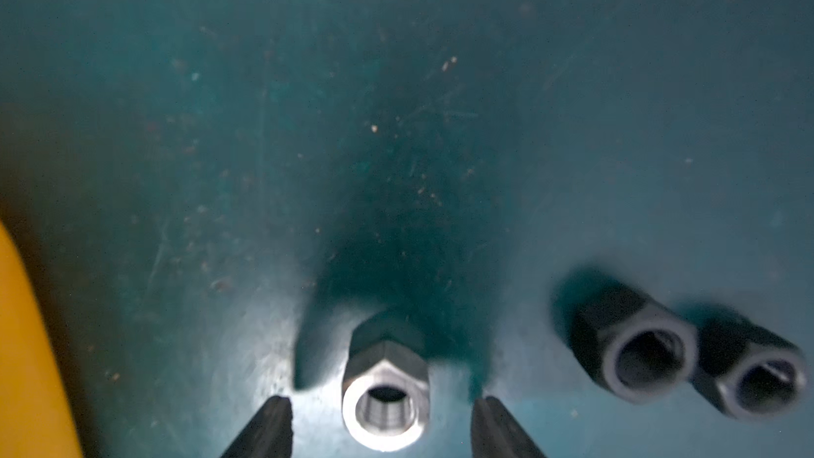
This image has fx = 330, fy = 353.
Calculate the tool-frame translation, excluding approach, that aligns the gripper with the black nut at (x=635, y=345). Move 2.9 in right and 0.8 in up.
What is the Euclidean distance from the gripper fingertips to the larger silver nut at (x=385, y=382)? Looks like 0.6 in.
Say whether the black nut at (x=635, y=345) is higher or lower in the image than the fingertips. In the image, the black nut at (x=635, y=345) appears higher than the fingertips.
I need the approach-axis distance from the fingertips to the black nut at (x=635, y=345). It's 0.3 in.
